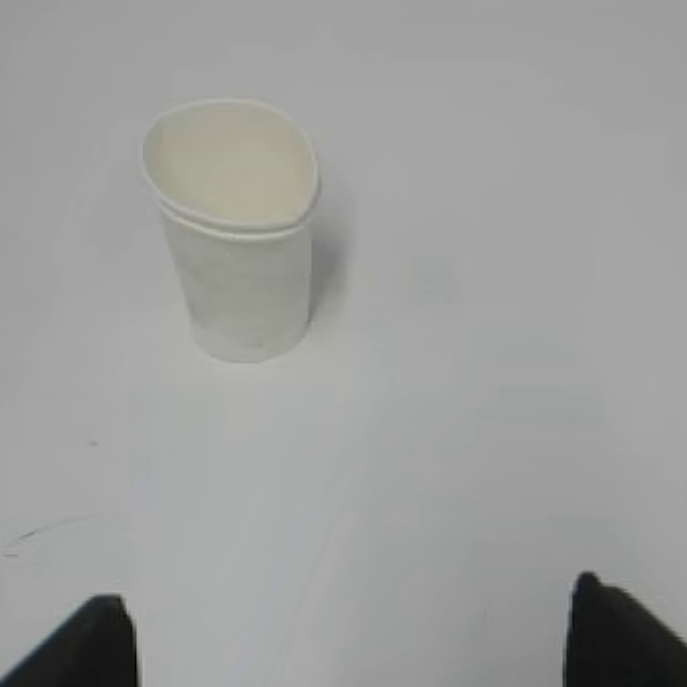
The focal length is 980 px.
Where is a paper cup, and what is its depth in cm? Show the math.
Position in the image: (227, 165)
Endpoints: (209, 101), (286, 351)
Span in pixels = √((286 − 209)² + (351 − 101)²) = 262 px
Actual span ≈ 10.6 cm
Distance = focal length × actual span ÷ span in pixels = 980 × 10.6 ÷ 262 = 39.6 cm
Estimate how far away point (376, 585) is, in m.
0.37
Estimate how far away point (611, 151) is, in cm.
51.5
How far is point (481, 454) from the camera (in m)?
0.41
